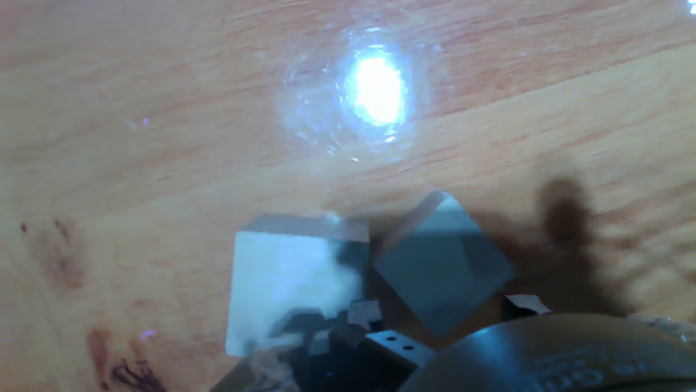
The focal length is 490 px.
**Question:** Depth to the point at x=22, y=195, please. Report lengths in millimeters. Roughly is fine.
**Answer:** Approx. 298 mm.

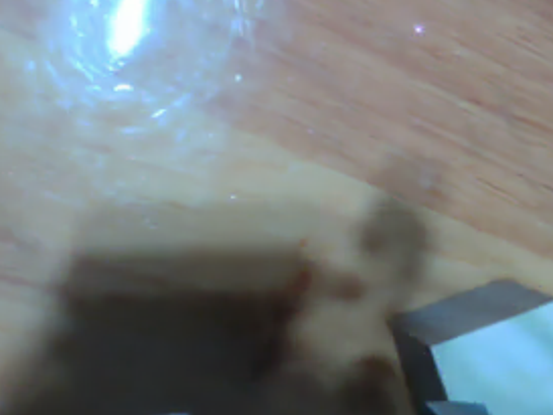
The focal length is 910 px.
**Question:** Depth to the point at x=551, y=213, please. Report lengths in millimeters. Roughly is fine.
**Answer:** Approx. 395 mm.

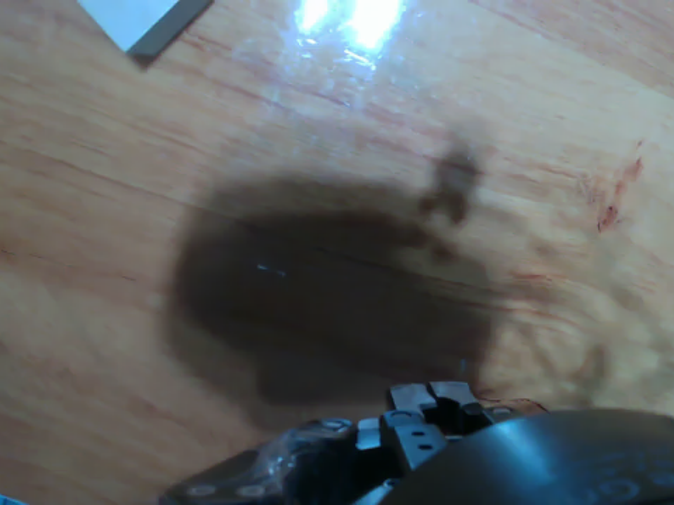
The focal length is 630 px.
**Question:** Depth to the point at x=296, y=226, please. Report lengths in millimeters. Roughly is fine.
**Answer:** Approx. 414 mm.

